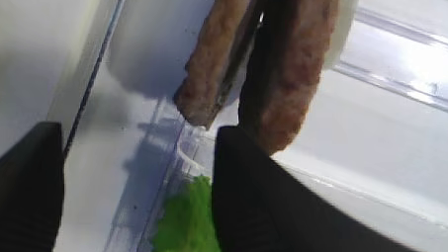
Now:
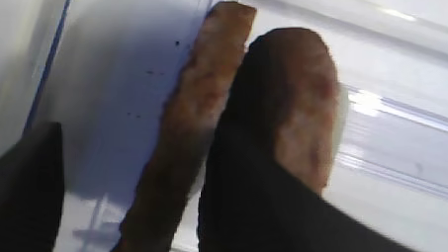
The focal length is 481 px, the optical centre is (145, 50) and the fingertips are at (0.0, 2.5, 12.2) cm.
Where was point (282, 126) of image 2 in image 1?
out of view
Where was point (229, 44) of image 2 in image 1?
out of view
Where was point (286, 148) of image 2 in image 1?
[306, 6]
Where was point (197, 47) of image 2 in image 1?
out of view
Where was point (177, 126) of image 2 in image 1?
out of view
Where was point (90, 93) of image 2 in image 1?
[154, 15]
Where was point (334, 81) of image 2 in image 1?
out of view
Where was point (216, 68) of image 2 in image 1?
out of view
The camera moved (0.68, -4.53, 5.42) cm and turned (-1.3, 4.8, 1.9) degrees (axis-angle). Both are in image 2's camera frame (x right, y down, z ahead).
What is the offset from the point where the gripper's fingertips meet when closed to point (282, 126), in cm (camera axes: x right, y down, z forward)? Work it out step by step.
Same point in image 1: out of view, so can't triangulate
Depth by eye: about 12.1 cm
Right of the camera = (x - centre x) * depth / focal length = (282 - 145) * 12.1 / 481 = 3.4 cm
Down from the camera = (y - centre y) * depth / focal length = (126 - 50) * 12.1 / 481 = 1.9 cm
Offset = (right, down, depth) - fingertips = (3.4, 1.9, 12.1) - (0.0, 2.5, 12.2) = (3.4, -0.6, -0.1) cm
Is that point where the fingertips would close? maybe
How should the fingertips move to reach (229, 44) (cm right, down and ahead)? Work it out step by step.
Same point in image 1: out of view, so can't triangulate
Depth by eye: about 12.6 cm
Right of the camera = (x - centre x) * depth / focal length = (229 - 145) * 12.6 / 481 = 2.2 cm
Down from the camera = (y - centre y) * depth / focal length = (44 - 50) * 12.6 / 481 = -0.2 cm
Offset = (right, down, depth) - fingertips = (2.2, -0.2, 12.6) - (0.0, 2.5, 12.2) = (2.2, -2.7, 0.4) cm
Is that point where the fingertips would close? no
